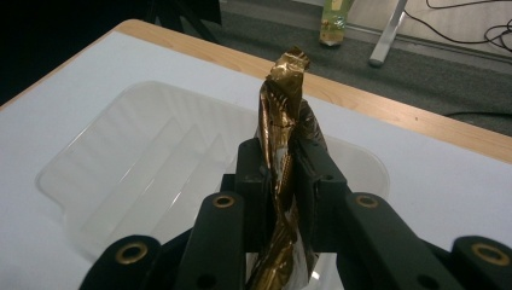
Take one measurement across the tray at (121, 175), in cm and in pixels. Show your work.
Physical size ≈ 20.0 cm
Opposite edges: (71, 241), (218, 100)
Apparent size = √((218 − 71)² + (241 − 100)²) = 204 px
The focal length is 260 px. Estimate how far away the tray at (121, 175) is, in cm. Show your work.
Distance from the camera = focal length × physical size / apparent size = 260 × 20.0 / 204 = 25.5 cm
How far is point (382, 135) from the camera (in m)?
0.309
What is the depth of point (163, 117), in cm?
26.1
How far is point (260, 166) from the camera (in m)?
0.088
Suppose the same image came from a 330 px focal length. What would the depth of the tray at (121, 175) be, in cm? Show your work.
Distance from the camera = focal length × physical size / apparent size = 330 × 20.0 / 204 = 32.4 cm
